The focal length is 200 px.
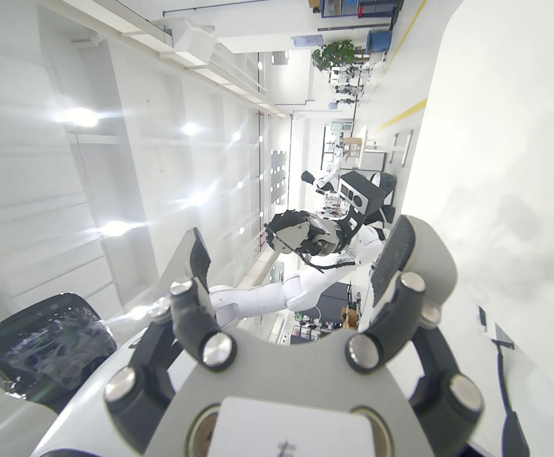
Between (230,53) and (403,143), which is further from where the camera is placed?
(230,53)

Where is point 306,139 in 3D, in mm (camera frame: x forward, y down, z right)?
(7541, -2918, 505)

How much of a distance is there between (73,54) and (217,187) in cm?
366.2

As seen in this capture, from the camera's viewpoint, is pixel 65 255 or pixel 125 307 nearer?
pixel 65 255

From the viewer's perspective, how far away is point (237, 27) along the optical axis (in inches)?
172.54

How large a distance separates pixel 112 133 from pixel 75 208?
63.16 inches

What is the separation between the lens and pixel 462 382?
0.205ft

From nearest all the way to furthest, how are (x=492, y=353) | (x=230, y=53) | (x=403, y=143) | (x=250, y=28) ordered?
(x=492, y=353) < (x=403, y=143) < (x=250, y=28) < (x=230, y=53)

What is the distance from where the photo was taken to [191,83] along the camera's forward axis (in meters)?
5.03

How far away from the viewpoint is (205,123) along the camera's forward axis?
549.3 cm

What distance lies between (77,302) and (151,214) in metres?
4.85

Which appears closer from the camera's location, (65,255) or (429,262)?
(429,262)

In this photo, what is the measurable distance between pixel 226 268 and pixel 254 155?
4.40 metres

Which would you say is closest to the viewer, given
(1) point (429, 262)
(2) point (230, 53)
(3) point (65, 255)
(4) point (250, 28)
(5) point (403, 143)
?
(1) point (429, 262)

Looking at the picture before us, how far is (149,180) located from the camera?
436.9 cm

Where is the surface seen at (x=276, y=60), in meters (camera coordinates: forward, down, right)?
(6.919, -5.507, -0.609)

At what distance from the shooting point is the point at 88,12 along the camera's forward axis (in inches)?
127.58

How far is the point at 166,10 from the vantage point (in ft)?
14.26

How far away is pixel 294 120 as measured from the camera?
294.55 inches

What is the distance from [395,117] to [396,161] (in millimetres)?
846

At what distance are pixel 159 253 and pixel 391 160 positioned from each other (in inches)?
214.87

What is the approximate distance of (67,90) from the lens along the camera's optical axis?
3.39 m

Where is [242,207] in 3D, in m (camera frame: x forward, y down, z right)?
(7.288, -0.232, -1.944)
